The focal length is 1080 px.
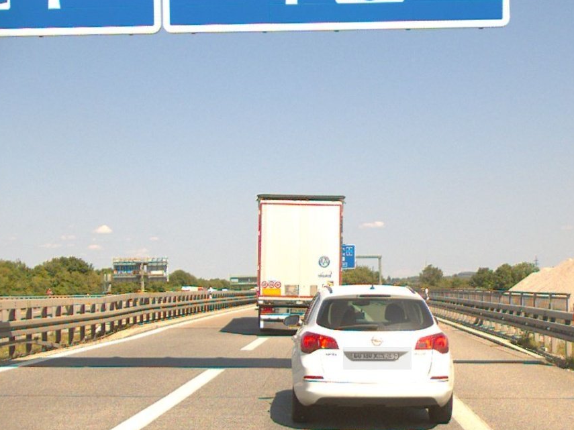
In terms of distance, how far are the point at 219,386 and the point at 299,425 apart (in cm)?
497

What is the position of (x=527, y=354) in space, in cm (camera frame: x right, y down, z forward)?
(510, 282, 2268)

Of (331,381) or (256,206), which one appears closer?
(331,381)

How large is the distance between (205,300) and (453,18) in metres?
39.0

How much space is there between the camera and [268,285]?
3193cm

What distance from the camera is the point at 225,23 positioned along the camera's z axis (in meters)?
16.8

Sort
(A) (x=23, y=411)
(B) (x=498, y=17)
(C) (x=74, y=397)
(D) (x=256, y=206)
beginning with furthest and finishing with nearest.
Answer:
(D) (x=256, y=206)
(B) (x=498, y=17)
(C) (x=74, y=397)
(A) (x=23, y=411)

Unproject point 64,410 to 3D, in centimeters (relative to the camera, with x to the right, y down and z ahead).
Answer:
(-265, 223, 1293)

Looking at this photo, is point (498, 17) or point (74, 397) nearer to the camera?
point (74, 397)

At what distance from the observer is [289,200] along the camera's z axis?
105ft

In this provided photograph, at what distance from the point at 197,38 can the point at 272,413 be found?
261 inches

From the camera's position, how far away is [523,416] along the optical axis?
1215cm

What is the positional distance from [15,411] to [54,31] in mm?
6432

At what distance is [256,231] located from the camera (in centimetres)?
3195

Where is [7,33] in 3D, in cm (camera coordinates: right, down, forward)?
(-428, -265, 1703)

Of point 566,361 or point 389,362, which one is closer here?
point 389,362

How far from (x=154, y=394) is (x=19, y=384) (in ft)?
8.76

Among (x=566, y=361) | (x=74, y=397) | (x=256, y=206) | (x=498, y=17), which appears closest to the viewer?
(x=74, y=397)

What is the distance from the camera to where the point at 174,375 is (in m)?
17.7

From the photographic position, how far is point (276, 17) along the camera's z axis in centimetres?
1680

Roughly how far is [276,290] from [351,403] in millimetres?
21592

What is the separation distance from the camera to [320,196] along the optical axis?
32.1m

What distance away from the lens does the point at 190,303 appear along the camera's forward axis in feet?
162
